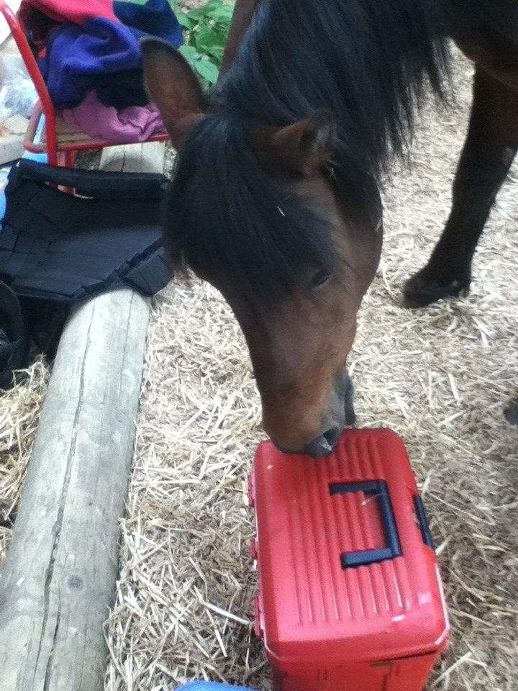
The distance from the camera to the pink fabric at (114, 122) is 2.74 meters.
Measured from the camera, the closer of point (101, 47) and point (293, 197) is point (293, 197).
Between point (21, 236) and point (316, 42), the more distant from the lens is point (21, 236).
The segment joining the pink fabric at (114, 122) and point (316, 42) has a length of 1.12 meters.
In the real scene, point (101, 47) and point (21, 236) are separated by 0.57 meters, point to point.
